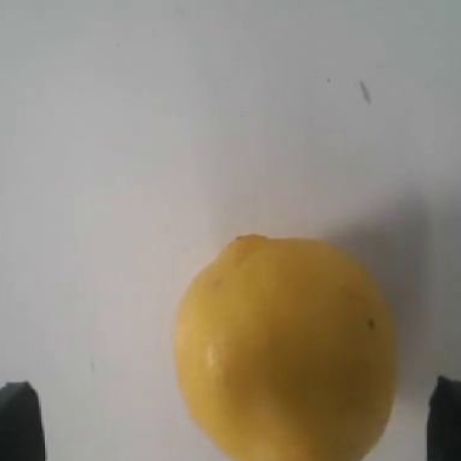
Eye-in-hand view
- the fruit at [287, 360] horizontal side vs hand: Right
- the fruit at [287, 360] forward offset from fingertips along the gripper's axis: 1.7 centimetres
